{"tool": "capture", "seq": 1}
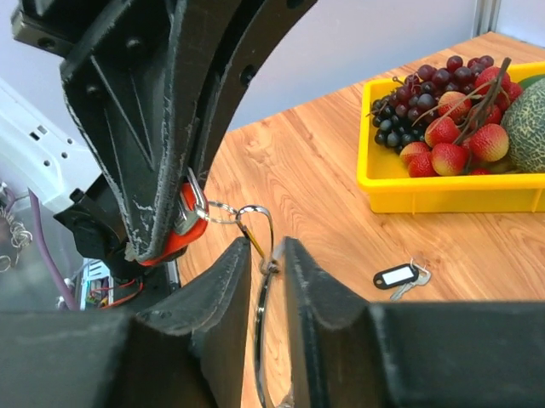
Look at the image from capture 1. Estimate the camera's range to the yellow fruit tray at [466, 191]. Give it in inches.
15.7 inches
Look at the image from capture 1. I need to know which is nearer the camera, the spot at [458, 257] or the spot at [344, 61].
the spot at [458, 257]
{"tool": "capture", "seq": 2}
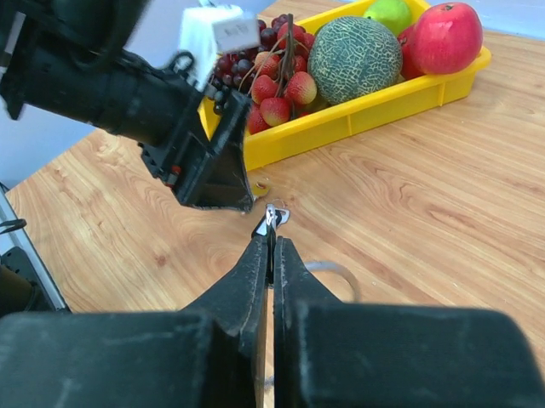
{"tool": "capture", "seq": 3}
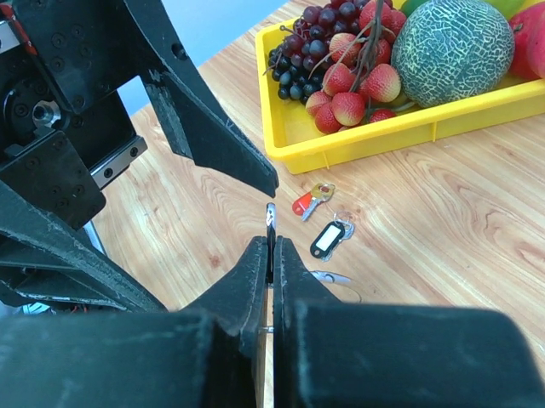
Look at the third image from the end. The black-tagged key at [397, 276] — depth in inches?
15.3 inches
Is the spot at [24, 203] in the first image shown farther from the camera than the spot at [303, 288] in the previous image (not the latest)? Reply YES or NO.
YES
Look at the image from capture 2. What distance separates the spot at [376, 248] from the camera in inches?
15.3 inches
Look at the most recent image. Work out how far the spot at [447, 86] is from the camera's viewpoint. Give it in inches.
14.6 inches
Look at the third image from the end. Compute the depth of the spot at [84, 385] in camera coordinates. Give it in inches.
1.2 inches
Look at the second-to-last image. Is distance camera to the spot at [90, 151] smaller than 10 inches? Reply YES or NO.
NO
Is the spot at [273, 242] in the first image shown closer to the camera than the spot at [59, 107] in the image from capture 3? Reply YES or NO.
NO
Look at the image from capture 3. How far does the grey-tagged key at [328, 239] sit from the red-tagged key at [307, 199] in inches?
2.4 inches
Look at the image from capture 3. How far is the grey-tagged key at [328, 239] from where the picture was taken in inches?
15.9 inches
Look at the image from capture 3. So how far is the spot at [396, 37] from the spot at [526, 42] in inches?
5.0 inches
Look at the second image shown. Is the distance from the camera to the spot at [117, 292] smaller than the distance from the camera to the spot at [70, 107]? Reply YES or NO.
NO
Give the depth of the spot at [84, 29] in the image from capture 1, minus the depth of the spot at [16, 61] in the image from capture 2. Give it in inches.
-3.0 inches
